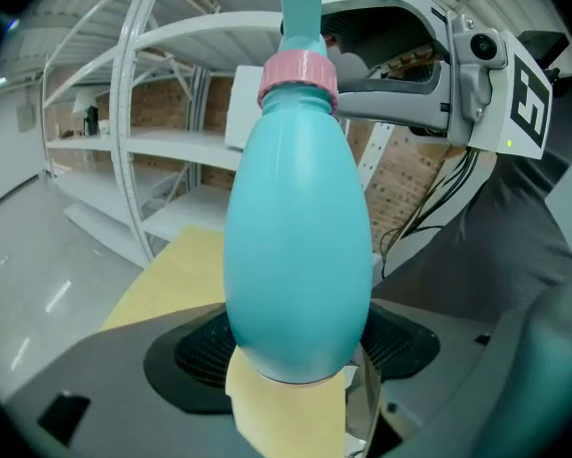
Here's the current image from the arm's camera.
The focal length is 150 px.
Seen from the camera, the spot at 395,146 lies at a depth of 83.9 cm.
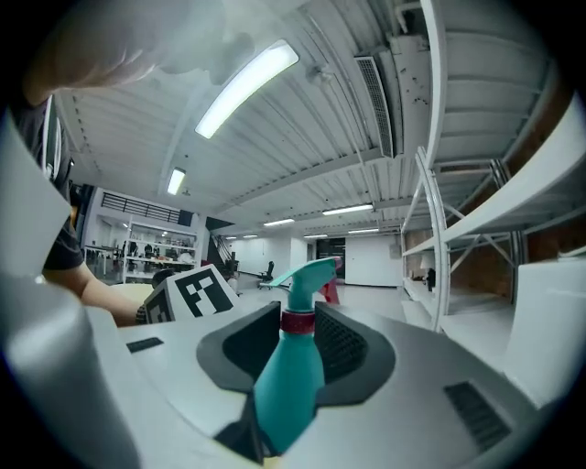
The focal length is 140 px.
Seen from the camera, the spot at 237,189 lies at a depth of 303.9 cm.
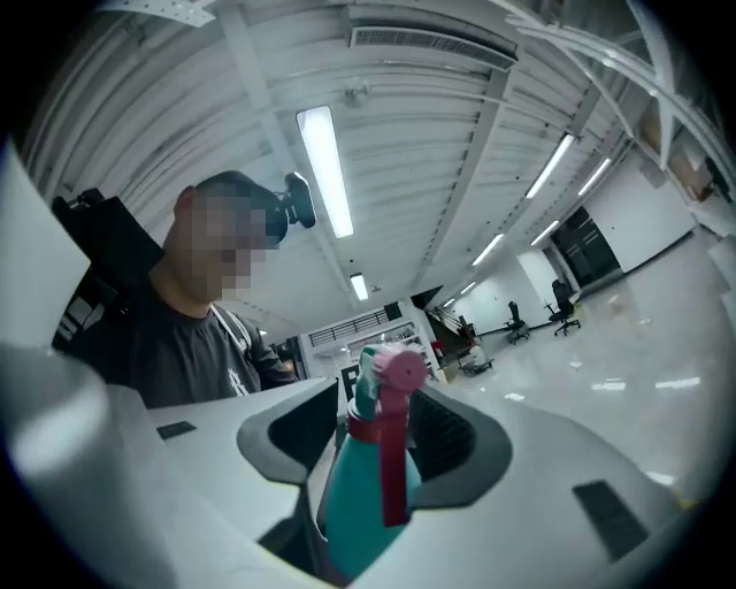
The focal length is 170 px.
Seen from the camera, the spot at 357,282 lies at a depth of 287.1 cm.
